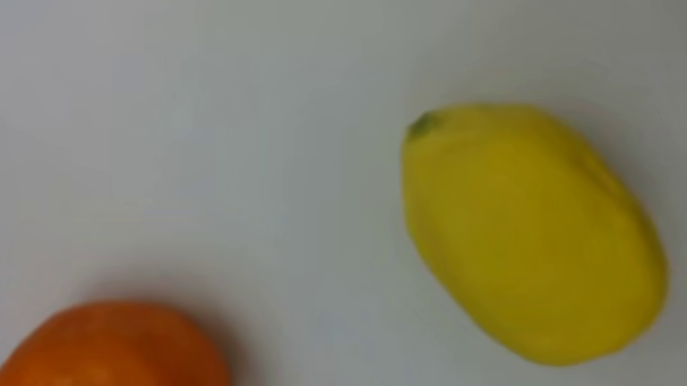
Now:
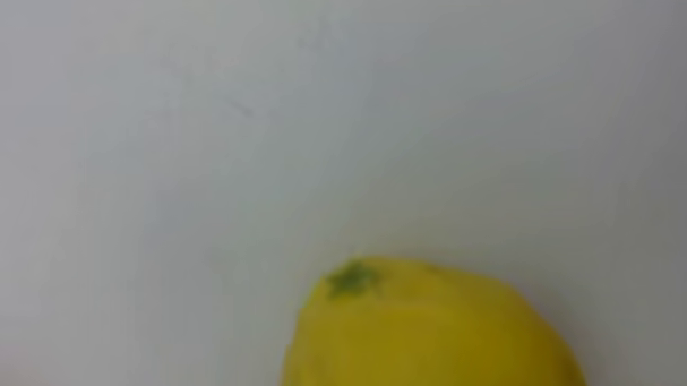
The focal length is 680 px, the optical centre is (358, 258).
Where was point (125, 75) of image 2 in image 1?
[238, 16]
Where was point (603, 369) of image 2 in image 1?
[648, 161]
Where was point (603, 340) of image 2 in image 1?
[643, 137]
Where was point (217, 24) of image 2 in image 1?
out of view
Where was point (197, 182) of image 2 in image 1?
[303, 83]
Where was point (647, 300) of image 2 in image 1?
[672, 95]
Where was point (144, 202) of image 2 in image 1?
[269, 106]
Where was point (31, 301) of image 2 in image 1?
[210, 197]
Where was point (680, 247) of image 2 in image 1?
out of view
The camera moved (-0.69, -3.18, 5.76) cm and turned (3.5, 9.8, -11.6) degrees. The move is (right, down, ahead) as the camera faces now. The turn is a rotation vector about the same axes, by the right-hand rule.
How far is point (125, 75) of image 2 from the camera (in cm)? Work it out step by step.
Same point in image 1: (238, 16)
Lens distortion: small
With the camera's turn undone = (238, 16) rotated by (-3.5, -9.8, 11.6) degrees = (167, 22)
Parallax in y = 22 − 75 = -53 px
Pixels from centre = 22 − 258 = -236 px
Depth = (focal length × move down − pixels from centre × move ahead) ÷ parallax = (680 × (-3.18) − (-236) × 5.76) ÷ (-53) = (-2162.4 − (-1359.36)) ÷ (-53) = -803.04 ÷ (-53) = 15.2 cm
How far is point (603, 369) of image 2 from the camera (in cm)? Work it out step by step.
Same point in image 1: (648, 161)
Lens distortion: small
With the camera's turn undone = (648, 161) rotated by (-3.5, -9.8, 11.6) degrees = (527, 252)
Parallax in y = 252 − 369 = -117 px
Pixels from centre = 252 − 258 = -6 px
Depth = (focal length × move down − pixels from centre × move ahead) ÷ parallax = (680 × (-3.18) − (-6) × 5.76) ÷ (-117) = (-2162.4 − (-34.56)) ÷ (-117) = -2127.84 ÷ (-117) = 18.2 cm
